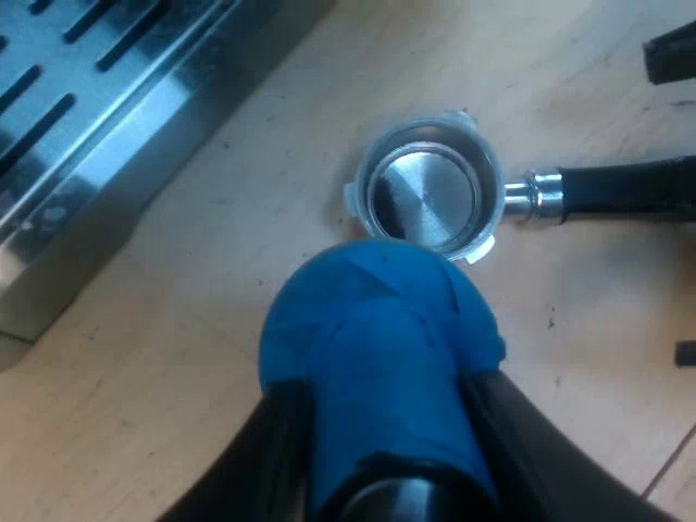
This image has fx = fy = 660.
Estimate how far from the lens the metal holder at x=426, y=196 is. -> Depth: 0.280 m.
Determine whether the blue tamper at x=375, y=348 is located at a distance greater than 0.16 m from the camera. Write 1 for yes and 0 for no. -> 0
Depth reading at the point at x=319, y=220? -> Estimated at 0.294 m.
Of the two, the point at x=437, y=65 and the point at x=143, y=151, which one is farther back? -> the point at x=437, y=65
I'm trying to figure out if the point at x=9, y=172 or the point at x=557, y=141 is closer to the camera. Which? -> That's the point at x=9, y=172.
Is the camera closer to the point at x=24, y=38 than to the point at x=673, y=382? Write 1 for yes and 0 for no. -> 1
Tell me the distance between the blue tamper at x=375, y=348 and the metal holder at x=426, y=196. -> Around 0.180 m, point to point.
